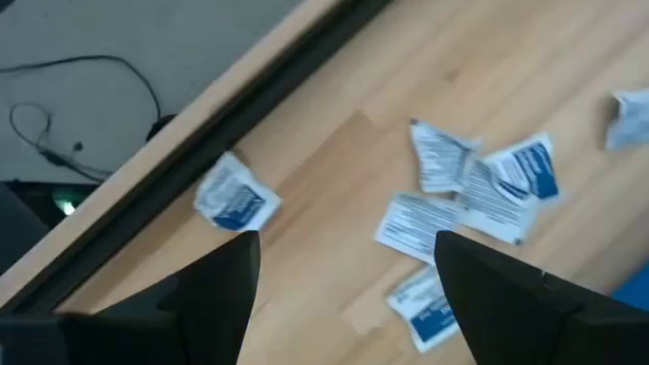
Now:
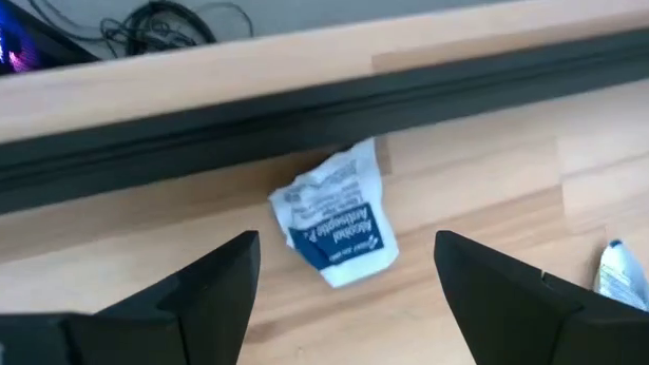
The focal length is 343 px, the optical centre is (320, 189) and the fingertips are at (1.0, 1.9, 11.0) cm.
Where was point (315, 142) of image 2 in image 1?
[201, 169]
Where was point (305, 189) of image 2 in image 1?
[206, 194]
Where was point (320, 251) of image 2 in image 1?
[233, 220]
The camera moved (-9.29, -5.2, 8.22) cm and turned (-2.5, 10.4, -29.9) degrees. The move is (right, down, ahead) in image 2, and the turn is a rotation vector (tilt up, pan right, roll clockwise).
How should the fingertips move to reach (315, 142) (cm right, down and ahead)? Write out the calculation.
In image 1: (201, 169)
Lens distortion: small
With the camera's turn undone = (201, 169) rotated by (2.5, -10.4, 29.9) degrees = (161, 74)
Shift in x = 161 - 315 = -154 px
Pixels from centre = 161 - 320 = -159 px
Depth = (focal length * move right - pixels from centre * move ahead) / shift = (343 * (-9.29) - (-159) * 8.22) / (-154) = (-3186.47 - (-1306.98)) / (-154) = -1879.49 / (-154) = 12.2 cm
Right of the camera = (x - centre x) * depth / focal length = (315 - 320) * 12.2 / 343 = -0.2 cm
Down from the camera = (y - centre y) * depth / focal length = (142 - 189) * 12.2 / 343 = -1.7 cm
Offset = (right, down, depth) - fingertips = (-0.2, -1.7, 12.2) - (1.0, 1.9, 11.0) = (-1.2, -3.6, 1.2) cm
Between the fingers? no
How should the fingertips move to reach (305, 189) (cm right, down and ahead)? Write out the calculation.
In image 1: (206, 194)
Lens distortion: small
With the camera's turn undone = (206, 194) rotated by (2.5, -10.4, 29.9) degrees = (152, 100)
Shift in x = 152 - 305 = -153 px
Pixels from centre = 152 - 320 = -168 px
Depth = (focal length * move right - pixels from centre * move ahead) / shift = (343 * (-9.29) - (-168) * 8.22) / (-153) = (-3186.47 - (-1380.96)) / (-153) = -1805.51 / (-153) = 11.8 cm
Right of the camera = (x - centre x) * depth / focal length = (305 - 320) * 11.8 / 343 = -0.5 cm
Down from the camera = (y - centre y) * depth / focal length = (189 - 189) * 11.8 / 343 = 0.0 cm
Offset = (right, down, depth) - fingertips = (-0.5, 0.0, 11.8) - (1.0, 1.9, 11.0) = (-1.5, -1.9, 0.8) cm
Between the fingers? maybe
